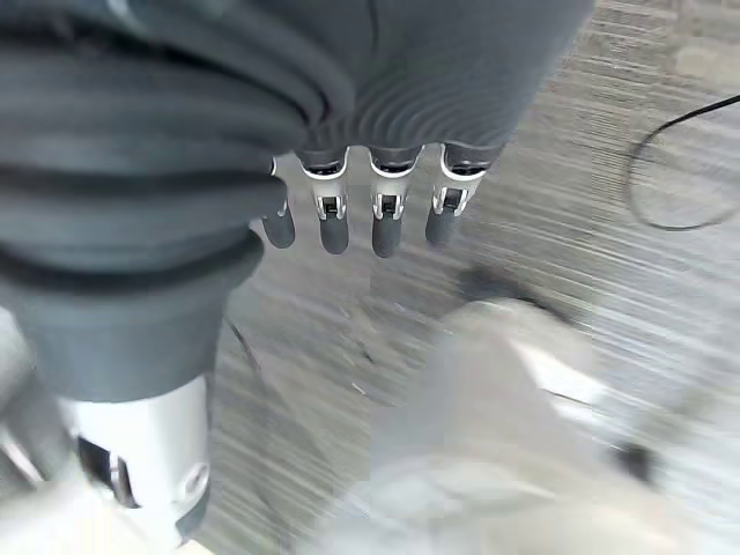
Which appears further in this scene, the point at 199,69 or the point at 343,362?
the point at 343,362

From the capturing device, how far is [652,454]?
0.577 meters

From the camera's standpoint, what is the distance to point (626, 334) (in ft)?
1.878

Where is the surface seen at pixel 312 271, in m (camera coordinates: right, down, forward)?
(-0.079, -0.047, 0.699)

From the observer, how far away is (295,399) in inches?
29.02

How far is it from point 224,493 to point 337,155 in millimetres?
882

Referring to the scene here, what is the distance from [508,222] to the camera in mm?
601

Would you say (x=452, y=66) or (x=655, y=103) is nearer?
(x=452, y=66)

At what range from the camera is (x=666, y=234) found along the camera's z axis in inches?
21.48

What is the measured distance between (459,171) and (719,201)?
0.629m

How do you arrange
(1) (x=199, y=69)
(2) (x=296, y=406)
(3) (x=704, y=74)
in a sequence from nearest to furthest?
(1) (x=199, y=69), (3) (x=704, y=74), (2) (x=296, y=406)

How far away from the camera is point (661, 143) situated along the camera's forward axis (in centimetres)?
53.5

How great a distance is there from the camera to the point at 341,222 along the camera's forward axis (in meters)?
0.172

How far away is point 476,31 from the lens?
0.204 feet

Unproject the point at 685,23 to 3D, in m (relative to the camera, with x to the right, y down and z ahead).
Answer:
(0.472, -0.389, 0.509)

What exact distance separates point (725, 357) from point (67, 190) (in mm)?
775

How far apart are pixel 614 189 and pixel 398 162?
0.576 m

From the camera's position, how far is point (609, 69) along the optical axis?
0.542 metres

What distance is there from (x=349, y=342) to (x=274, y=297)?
176mm

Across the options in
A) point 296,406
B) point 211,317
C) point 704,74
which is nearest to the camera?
point 211,317

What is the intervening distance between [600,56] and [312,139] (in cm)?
67.3

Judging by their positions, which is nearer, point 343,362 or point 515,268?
point 515,268

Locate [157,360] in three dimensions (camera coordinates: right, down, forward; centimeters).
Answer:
(-3.3, 1.1, 6.1)
